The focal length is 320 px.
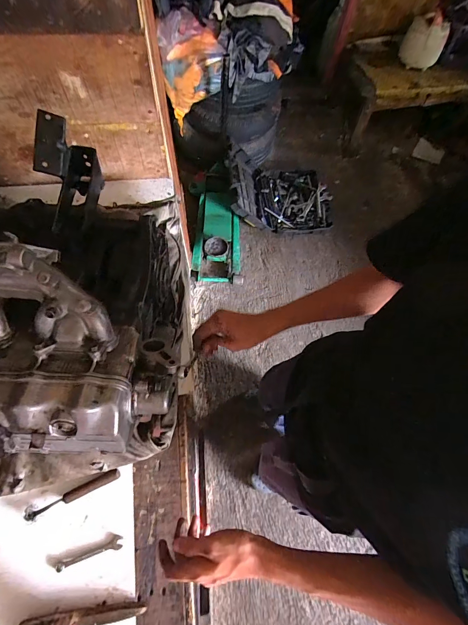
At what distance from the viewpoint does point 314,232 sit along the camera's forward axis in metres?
1.657

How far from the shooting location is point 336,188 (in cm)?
174.4

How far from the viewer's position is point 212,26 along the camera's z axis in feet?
4.161

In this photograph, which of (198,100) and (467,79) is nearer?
(198,100)

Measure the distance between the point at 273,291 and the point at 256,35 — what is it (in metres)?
1.050

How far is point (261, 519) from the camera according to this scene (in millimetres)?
1184

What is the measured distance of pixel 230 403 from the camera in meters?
1.352

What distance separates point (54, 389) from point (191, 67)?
1.379m

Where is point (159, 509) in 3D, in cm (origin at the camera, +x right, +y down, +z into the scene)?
(-14.7, 38.6, 62.3)

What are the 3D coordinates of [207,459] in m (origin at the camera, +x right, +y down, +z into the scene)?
(-0.105, 0.590, 1.277)

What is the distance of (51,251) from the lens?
438mm

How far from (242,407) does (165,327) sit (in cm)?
74.2

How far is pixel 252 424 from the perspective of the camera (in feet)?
4.386

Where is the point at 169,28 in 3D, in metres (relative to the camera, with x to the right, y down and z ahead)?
(-0.246, -1.084, 1.212)

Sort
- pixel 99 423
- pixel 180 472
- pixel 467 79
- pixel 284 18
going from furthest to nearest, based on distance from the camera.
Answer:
pixel 467 79 → pixel 284 18 → pixel 180 472 → pixel 99 423

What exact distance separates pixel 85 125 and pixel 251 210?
0.945m

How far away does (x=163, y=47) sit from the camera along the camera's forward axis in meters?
1.241

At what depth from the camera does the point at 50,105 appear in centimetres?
70.7

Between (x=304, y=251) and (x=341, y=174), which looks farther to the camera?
(x=341, y=174)

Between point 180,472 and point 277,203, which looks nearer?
point 180,472

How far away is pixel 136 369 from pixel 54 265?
7.25 inches

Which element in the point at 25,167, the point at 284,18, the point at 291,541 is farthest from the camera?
the point at 284,18

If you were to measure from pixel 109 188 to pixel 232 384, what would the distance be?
34.68 inches
